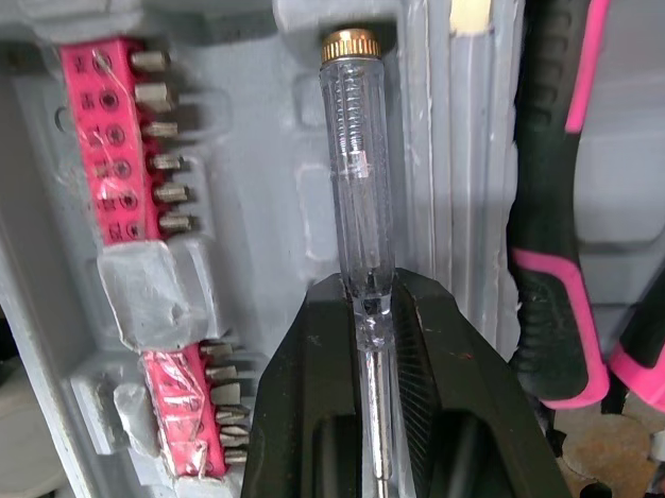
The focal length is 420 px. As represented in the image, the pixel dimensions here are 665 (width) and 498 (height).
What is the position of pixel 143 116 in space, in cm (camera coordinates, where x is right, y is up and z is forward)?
(-4.7, 3.3, 10.3)

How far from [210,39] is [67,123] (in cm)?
4.7

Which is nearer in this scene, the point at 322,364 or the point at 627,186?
the point at 322,364

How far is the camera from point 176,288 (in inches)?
4.51

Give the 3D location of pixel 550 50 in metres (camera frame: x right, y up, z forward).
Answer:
(0.044, 0.040, 0.083)

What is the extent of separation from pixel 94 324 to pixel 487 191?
4.87 inches

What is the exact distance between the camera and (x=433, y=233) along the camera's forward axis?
0.326 ft

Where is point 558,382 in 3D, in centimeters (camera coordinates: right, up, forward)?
(5.8, -3.4, 10.6)

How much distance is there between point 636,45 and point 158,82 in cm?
10.9

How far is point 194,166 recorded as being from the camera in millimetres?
110

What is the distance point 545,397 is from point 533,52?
0.276 feet

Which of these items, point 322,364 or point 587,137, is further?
point 587,137

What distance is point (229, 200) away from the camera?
11.1 centimetres

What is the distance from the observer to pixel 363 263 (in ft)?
0.31

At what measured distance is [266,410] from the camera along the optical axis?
0.204 ft

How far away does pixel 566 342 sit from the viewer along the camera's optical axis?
10.1 centimetres

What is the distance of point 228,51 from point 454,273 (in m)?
0.08

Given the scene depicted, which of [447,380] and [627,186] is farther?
[627,186]

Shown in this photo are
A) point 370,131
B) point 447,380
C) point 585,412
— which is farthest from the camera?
point 585,412

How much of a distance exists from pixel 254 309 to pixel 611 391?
100 mm

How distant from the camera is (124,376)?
0.13 m

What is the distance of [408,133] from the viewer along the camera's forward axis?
0.09 metres

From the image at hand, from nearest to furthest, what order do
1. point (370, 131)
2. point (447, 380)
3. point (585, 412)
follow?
point (447, 380) < point (370, 131) < point (585, 412)
